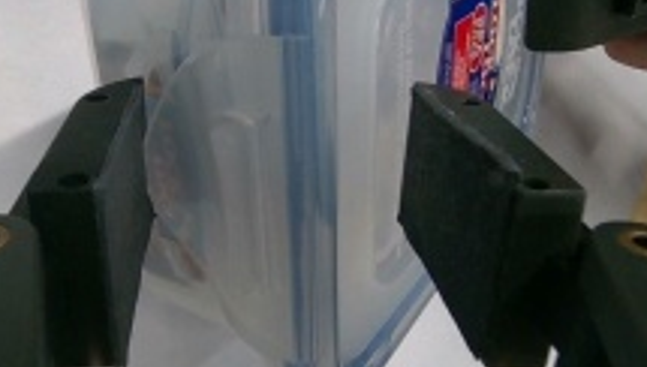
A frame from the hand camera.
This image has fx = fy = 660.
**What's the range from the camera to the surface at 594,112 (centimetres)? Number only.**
33.8

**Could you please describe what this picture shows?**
The picture shows a close-up of two gripper jaws on either side of what looks like a see-through plastic container, with a printed label partly visible near the top right.

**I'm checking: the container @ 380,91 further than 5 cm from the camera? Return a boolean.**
True

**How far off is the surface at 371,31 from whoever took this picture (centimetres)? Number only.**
10.7

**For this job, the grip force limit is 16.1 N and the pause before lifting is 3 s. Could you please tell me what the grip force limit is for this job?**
The grip force limit is 16.1 N.

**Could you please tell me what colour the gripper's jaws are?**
The gripper's jaws are black.

